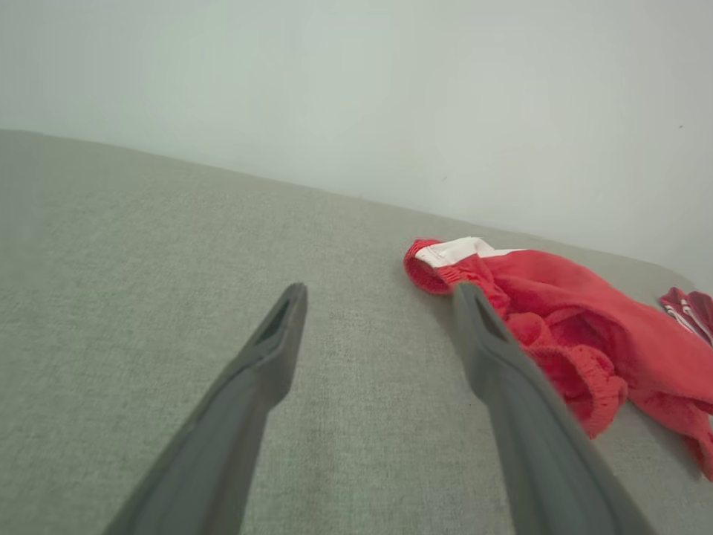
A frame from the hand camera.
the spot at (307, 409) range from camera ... 199 mm.
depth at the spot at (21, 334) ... 194 mm.
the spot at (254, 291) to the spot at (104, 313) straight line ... 88 mm.
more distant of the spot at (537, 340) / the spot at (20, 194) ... The spot at (20, 194).
